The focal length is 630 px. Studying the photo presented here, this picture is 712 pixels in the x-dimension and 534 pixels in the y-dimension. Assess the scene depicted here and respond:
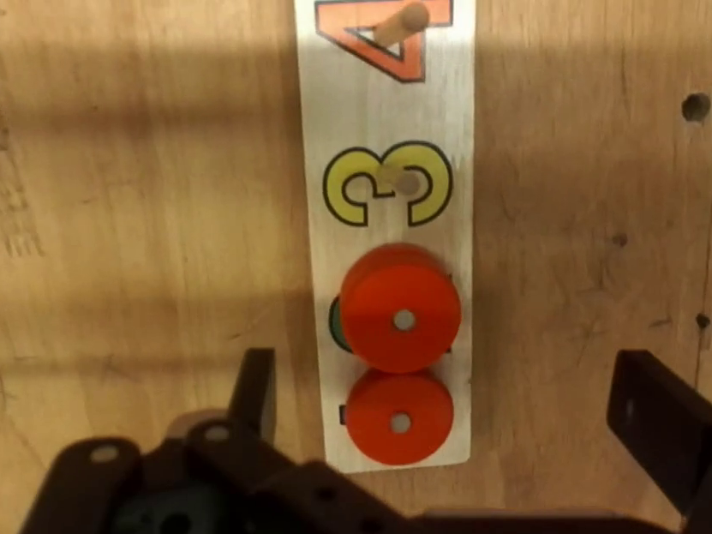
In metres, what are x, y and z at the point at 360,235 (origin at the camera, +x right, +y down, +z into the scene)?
(0.001, -0.011, 0.215)

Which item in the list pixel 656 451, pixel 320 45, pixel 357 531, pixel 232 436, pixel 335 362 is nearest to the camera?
pixel 357 531

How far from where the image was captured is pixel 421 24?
19.9 cm

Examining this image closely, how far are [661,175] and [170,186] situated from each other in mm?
167

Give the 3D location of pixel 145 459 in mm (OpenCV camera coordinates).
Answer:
(-38, 35, 110)

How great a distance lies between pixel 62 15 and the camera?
190 mm

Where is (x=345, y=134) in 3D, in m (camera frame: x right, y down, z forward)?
(-0.004, -0.043, 0.206)

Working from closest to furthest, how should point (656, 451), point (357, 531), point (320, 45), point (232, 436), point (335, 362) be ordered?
point (357, 531), point (232, 436), point (656, 451), point (320, 45), point (335, 362)

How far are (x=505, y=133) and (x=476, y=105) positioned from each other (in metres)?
0.014

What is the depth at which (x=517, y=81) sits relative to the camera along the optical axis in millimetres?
209

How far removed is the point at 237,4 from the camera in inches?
7.66

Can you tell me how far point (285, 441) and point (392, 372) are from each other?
2.26 inches

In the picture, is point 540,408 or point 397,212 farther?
point 540,408

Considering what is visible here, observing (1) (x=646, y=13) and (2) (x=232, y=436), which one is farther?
(1) (x=646, y=13)

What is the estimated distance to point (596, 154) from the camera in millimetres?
218

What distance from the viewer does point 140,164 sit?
20.4 centimetres

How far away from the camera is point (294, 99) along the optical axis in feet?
0.667

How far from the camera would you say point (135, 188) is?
0.205 m

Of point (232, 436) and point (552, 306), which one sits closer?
point (232, 436)

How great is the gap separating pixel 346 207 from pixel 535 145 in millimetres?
67

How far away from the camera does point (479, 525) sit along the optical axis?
0.095 m

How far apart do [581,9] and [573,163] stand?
48 millimetres

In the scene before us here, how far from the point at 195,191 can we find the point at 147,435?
0.093 meters
